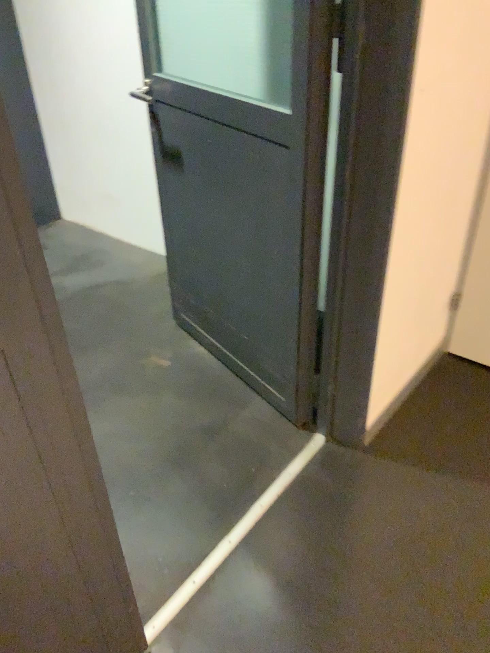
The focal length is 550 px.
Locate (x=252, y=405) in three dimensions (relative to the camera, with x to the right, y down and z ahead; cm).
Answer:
(3, 32, 201)

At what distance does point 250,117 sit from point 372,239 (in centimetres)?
48

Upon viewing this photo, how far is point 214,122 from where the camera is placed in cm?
166

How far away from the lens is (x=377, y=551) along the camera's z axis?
4.97 feet

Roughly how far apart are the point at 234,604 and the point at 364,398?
704mm

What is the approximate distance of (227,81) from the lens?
5.08ft

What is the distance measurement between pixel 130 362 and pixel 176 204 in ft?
2.22

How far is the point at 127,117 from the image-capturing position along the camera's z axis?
274 centimetres

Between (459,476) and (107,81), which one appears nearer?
(459,476)

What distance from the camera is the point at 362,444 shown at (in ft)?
5.96

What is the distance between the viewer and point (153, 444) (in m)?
1.87

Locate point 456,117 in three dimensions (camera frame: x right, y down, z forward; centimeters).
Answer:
(59, -56, 151)

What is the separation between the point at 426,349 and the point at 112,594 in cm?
145

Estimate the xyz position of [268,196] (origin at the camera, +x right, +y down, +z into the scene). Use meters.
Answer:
(0.07, -0.35, 1.57)

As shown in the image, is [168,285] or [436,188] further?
[168,285]

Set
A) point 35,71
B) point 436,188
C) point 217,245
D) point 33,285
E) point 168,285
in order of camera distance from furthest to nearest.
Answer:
point 35,71 → point 168,285 → point 217,245 → point 436,188 → point 33,285

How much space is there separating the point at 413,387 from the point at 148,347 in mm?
1091

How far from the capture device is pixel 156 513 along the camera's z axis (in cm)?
163

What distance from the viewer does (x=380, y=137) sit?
1.26 meters

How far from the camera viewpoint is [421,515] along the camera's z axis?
1606 millimetres

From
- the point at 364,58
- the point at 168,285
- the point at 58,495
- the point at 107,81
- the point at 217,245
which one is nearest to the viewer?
the point at 58,495

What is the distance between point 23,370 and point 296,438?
48.9 inches

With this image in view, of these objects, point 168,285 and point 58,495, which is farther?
point 168,285
